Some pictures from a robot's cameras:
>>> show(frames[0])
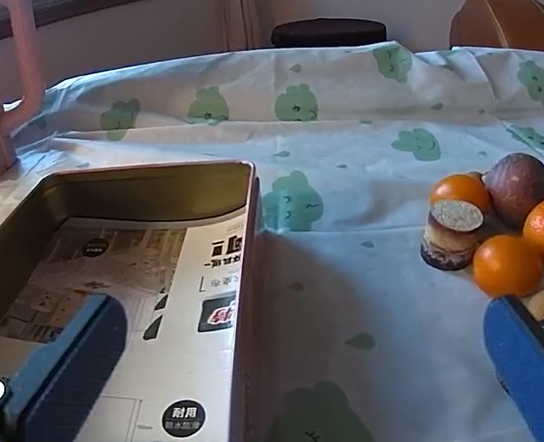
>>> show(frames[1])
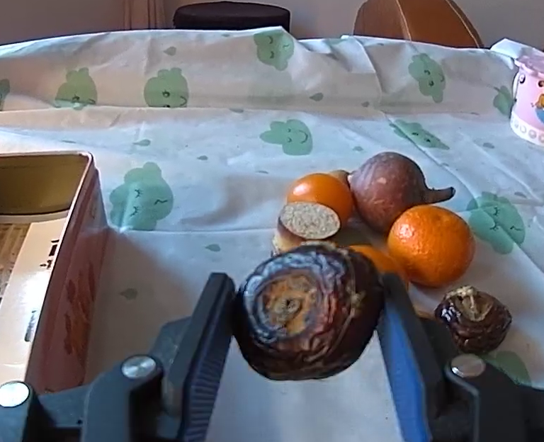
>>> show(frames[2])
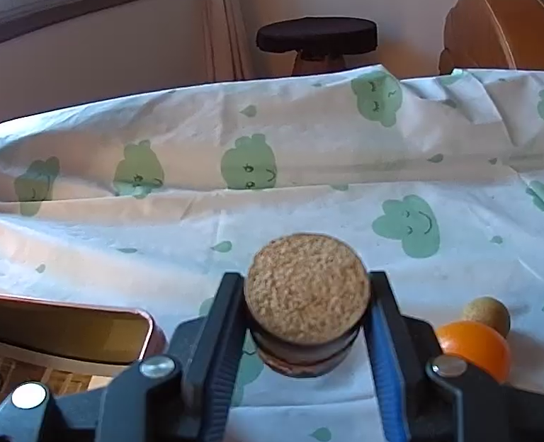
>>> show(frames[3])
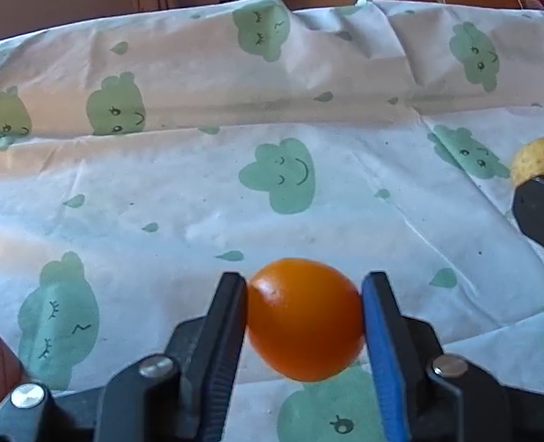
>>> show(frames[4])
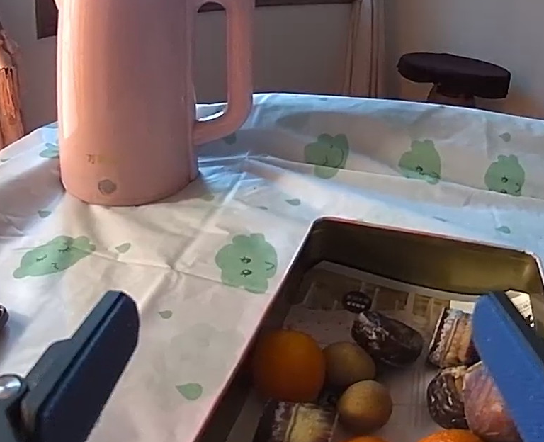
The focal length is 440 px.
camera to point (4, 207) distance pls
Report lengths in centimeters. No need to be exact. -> approximately 34 centimetres
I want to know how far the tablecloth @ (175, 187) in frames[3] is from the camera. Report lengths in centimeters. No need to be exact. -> approximately 25 centimetres
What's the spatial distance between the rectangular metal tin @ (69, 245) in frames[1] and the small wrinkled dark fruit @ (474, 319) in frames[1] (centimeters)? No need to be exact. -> approximately 18 centimetres
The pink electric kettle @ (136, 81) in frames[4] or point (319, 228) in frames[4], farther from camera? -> the pink electric kettle @ (136, 81) in frames[4]
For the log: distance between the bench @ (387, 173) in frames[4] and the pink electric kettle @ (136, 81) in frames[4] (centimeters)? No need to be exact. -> approximately 25 centimetres
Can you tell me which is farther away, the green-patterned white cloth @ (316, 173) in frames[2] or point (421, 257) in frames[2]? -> the green-patterned white cloth @ (316, 173) in frames[2]
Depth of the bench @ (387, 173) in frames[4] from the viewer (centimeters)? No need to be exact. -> approximately 41 centimetres
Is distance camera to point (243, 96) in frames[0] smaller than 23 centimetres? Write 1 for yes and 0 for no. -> 0
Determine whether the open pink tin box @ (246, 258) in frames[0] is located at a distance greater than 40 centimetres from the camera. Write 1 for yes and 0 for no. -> 0
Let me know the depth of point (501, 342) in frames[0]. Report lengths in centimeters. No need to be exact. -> approximately 10 centimetres
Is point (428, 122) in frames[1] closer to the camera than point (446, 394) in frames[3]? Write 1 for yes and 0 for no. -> 0
